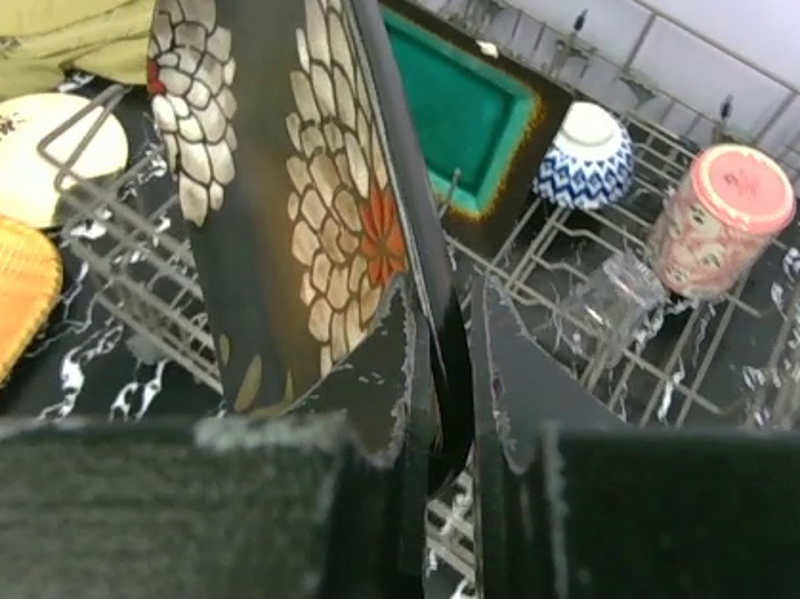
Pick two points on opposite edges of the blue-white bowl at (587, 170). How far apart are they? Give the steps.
Real span ≈ 9.3 cm
Edge pixels: (568, 206), (615, 119)
Span in the image = √((615 - 568)² + (206 - 119)²) = 99 px
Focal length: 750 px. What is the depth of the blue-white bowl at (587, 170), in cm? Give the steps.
Distance from the camera = focal length · real span / span in the image = 750 · 9.3 / 99 = 70.5 cm
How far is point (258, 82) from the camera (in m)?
0.228
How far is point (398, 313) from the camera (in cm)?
11.7
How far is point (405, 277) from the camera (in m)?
0.132
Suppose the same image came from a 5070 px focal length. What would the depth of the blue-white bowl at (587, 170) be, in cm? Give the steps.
Distance from the camera = focal length · real span / span in the image = 5070 · 9.3 / 99 = 476.3 cm
